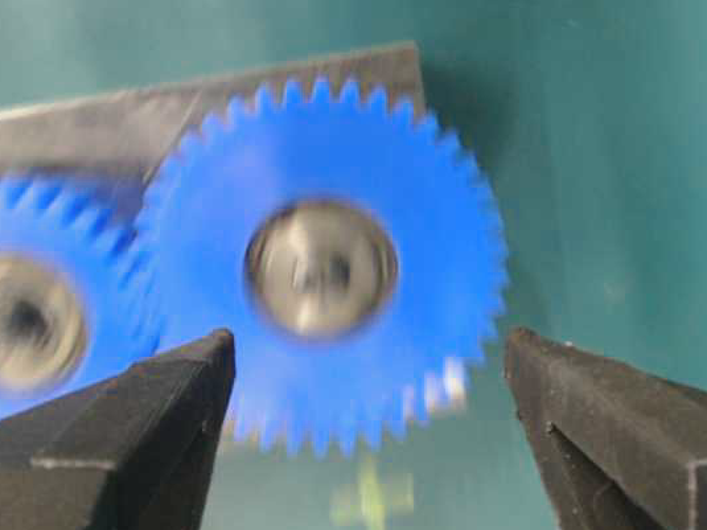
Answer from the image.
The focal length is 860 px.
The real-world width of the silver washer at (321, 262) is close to 1.2 inches.
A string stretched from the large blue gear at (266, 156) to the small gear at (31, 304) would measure 2.4 inches.
